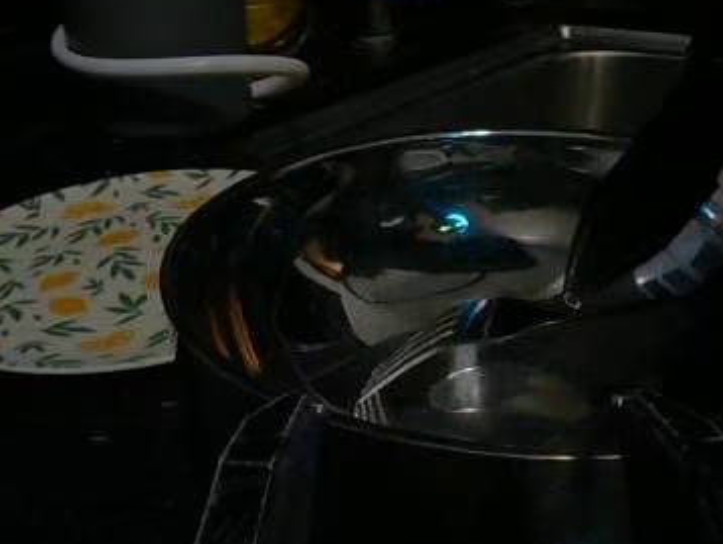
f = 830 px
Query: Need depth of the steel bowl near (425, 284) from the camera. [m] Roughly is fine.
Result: Roughly 0.24 meters.
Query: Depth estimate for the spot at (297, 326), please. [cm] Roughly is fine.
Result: About 22 centimeters.
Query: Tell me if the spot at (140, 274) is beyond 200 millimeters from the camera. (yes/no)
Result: yes
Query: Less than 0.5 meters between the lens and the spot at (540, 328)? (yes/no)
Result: yes
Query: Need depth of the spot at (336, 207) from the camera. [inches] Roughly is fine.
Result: That's 10 inches.
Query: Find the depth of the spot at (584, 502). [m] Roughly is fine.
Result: The camera is 0.13 meters from the spot at (584, 502).
